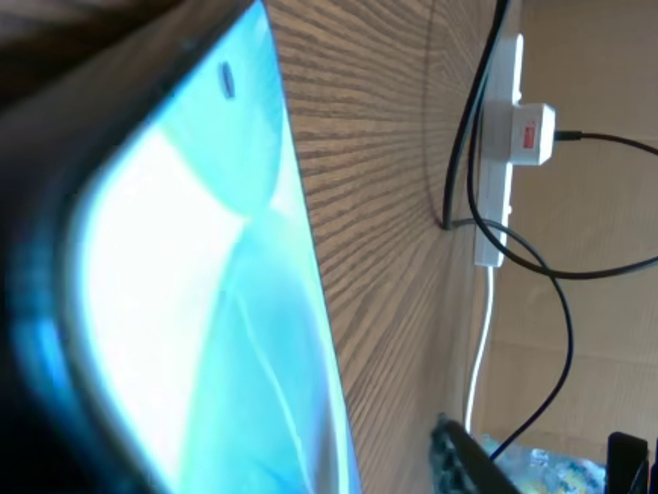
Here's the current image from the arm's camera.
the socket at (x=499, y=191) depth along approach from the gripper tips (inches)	14.1
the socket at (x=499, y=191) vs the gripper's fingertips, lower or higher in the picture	higher
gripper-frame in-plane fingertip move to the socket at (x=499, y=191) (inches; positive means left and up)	[-5.4, -2.2]
